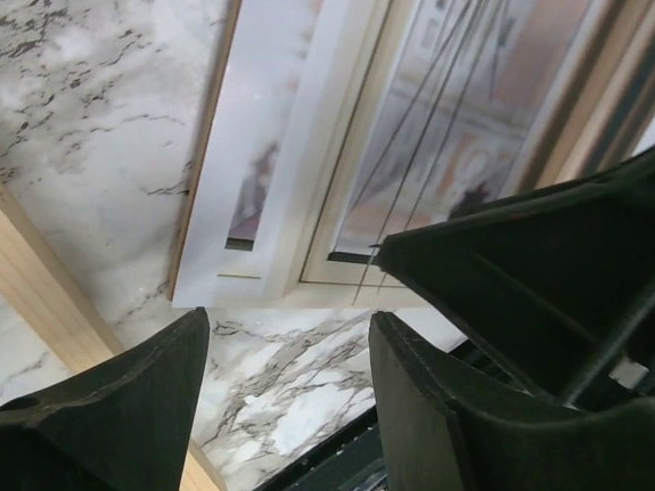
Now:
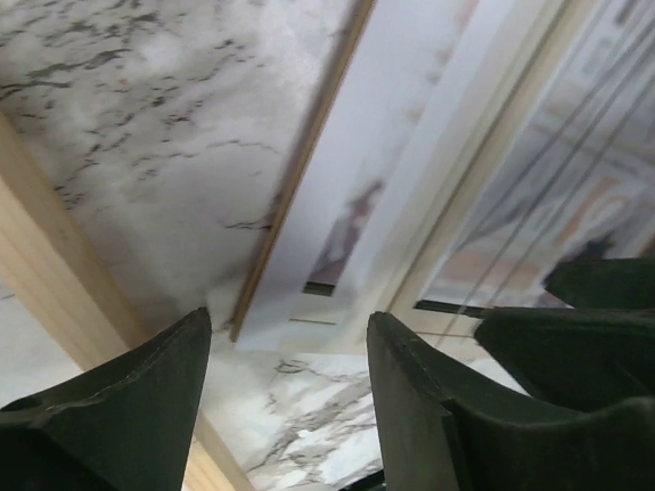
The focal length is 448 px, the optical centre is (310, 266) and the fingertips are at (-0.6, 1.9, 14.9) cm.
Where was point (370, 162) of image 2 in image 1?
[264, 127]
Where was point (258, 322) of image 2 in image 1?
[189, 282]
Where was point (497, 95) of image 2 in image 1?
[357, 66]
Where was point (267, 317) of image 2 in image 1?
[196, 275]
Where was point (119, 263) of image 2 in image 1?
[55, 232]
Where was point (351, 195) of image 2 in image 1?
[253, 156]
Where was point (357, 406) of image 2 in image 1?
[295, 366]
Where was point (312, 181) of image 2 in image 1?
[217, 149]
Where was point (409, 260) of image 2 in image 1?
[315, 214]
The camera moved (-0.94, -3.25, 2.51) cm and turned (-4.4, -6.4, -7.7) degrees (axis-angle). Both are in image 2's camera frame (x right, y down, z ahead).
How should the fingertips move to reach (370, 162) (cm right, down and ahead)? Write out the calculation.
Match in image 1: (264, 127)
Lens distortion: small
Corrected for the turn = (264, 127) rotated by (4.4, 6.4, 7.7) degrees = (335, 87)
Parallax in y = 87 - 162 = -75 px
Pixels from centre = 87 - 266 = -179 px
Depth = (focal length * move down - pixels from centre * move ahead) / parallax = (448 * (-3.25) - (-179) * 2.51) / (-75) = (-1456 - (-449.29)) / (-75) = -1006.71 / (-75) = 13.4 cm
Right of the camera = (x - centre x) * depth / focal length = (370 - 310) * 13.4 / 448 = 1.8 cm
Down from the camera = (y - centre y) * depth / focal length = (162 - 266) * 13.4 / 448 = -3.1 cm
Offset = (right, down, depth) - fingertips = (1.8, -3.1, 13.4) - (-0.6, 1.9, 14.9) = (2.4, -5.0, -1.5) cm
Would closing now pinch that exact spot? no
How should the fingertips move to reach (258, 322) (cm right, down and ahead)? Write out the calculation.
Match in image 1: (189, 282)
Lens distortion: small
Corrected for the turn = (189, 282) rotated by (4.4, 6.4, 7.7) degrees = (242, 235)
Parallax in y = 235 - 322 = -87 px
Pixels from centre = 235 - 266 = -31 px
Depth = (focal length * move down - pixels from centre * move ahead) / parallax = (448 * (-3.25) - (-31) * 2.51) / (-87) = (-1456 - (-77.81)) / (-87) = -1378.19 / (-87) = 15.8 cm
Right of the camera = (x - centre x) * depth / focal length = (258 - 310) * 15.8 / 448 = -1.8 cm
Down from the camera = (y - centre y) * depth / focal length = (322 - 266) * 15.8 / 448 = 2.0 cm
Offset = (right, down, depth) - fingertips = (-1.8, 2.0, 15.8) - (-0.6, 1.9, 14.9) = (-1.2, 0.1, 0.9) cm
Would closing now pinch that exact spot? maybe
